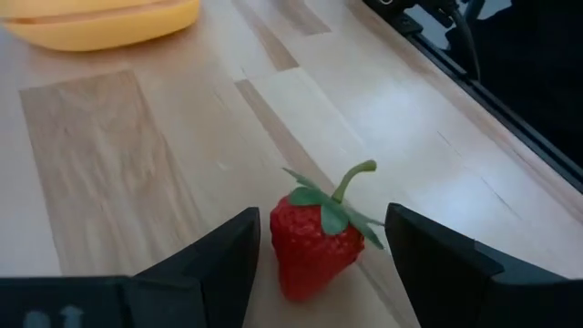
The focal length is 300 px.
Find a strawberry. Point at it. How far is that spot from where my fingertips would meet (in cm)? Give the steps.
Where the fingertips would meet: pixel (321, 219), depth ~ 11.0 cm
Strawberry: pixel (313, 246), depth ~ 9.0 cm
Ahead = object depth - fingertip depth = 9.0 - 11.0 = -2.0 cm
Right of the fingertips ~ -0.4 cm
Down from the fingertips ~ 0.5 cm
Total distance = sqrt(ahead**2 + right**2 + down**2) = sqrt((-2.0)**2 + (-0.4)**2 + 0.5**2) = 2.1 cm
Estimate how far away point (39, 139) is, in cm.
11.6
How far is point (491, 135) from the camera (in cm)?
17.7
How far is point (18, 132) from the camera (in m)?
0.116
